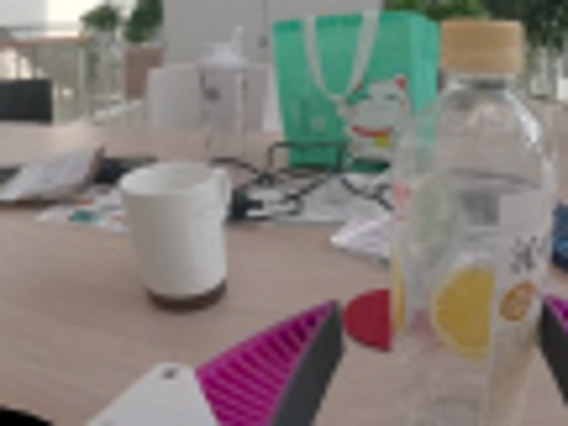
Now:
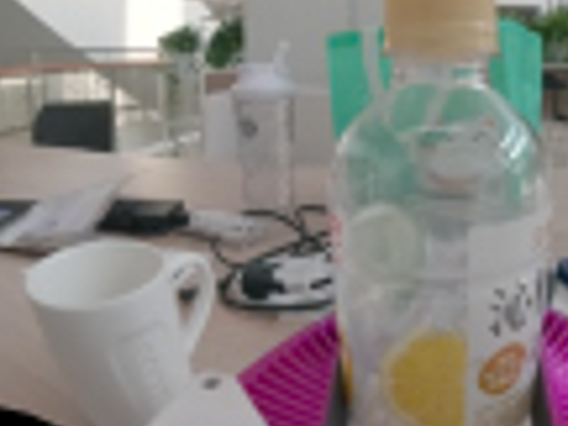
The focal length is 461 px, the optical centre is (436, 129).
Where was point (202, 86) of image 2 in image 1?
[122, 63]
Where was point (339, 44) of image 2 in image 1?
[284, 29]
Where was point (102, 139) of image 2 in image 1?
[45, 113]
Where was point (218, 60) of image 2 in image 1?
[135, 37]
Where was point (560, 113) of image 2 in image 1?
hidden
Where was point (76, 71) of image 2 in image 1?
out of view
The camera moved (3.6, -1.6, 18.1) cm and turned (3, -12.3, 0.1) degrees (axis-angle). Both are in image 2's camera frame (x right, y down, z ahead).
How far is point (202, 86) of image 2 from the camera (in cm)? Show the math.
In image 1: (122, 63)
Lens distortion: too large to triangulate
Depth by eye ≈ 316.7 cm
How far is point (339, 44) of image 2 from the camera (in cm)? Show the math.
In image 1: (284, 29)
Lens distortion: too large to triangulate
Depth by eye ≈ 58.6 cm
